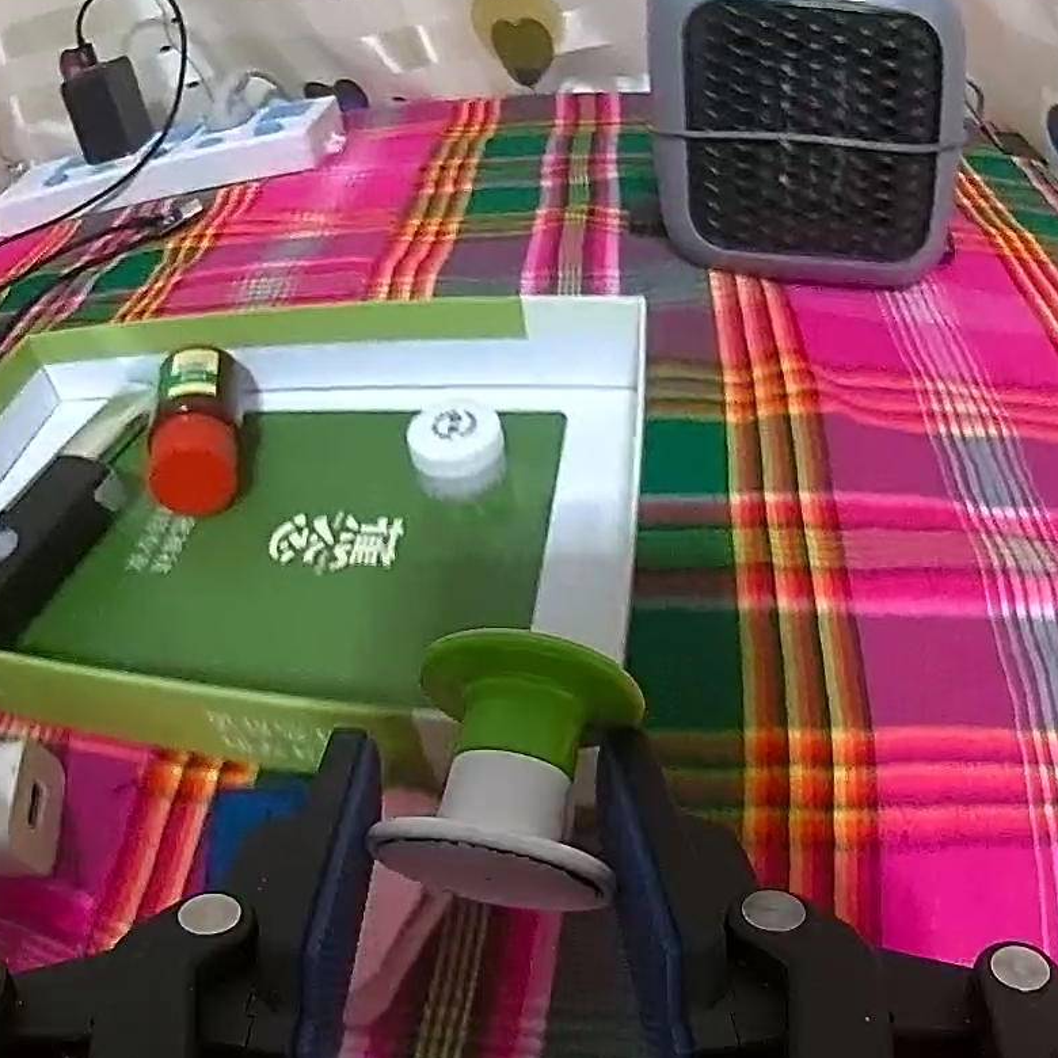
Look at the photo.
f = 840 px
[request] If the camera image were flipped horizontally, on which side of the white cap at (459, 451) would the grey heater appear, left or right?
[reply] left
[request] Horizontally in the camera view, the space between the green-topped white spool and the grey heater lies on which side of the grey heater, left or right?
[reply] left
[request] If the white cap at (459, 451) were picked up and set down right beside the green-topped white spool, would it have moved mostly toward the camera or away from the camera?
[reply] toward the camera
